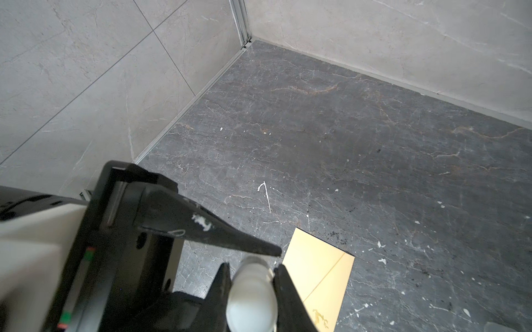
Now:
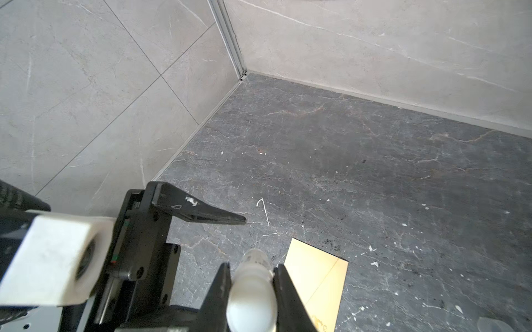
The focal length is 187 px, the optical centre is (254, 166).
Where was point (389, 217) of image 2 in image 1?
[401, 213]
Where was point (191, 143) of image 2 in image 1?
[186, 115]
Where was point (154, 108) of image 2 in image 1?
[144, 70]
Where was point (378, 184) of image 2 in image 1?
[392, 177]
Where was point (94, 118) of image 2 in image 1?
[71, 75]
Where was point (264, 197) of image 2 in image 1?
[267, 181]
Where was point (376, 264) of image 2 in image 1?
[383, 261]
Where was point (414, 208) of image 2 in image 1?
[429, 205]
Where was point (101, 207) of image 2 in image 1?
[84, 179]
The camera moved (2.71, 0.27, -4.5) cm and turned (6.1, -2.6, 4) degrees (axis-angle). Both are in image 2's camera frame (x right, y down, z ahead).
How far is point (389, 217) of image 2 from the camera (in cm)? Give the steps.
Same point in image 1: (401, 213)
Lens distortion: small
With the camera's turn undone = (401, 213) rotated by (-6.1, 2.6, -4) degrees = (424, 226)
Disparity in x = 424 - 389 = 35 px
Pixels from centre = 424 - 254 = 170 px
Depth = (focal length × move right - pixels from centre × move ahead) / disparity = (187 × 2.71 - 170 × (-4.5)) / 35 = (506.77 - (-765)) / 35 = 1271.77 / 35 = 36.3 cm
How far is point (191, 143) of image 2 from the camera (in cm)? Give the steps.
Same point in image 1: (186, 115)
Lens distortion: small
With the camera's turn undone = (186, 115) rotated by (-6.1, 2.6, -4) degrees = (194, 141)
Disparity in x = 194 - 191 = 3 px, too small to triangulate
Depth ≈ 65.2 cm
